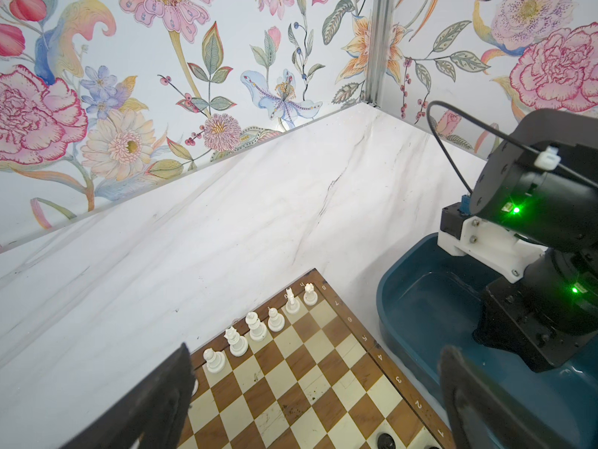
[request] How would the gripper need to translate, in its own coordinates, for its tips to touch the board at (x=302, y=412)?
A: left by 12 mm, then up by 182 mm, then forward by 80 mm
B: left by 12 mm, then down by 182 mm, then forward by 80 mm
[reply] B
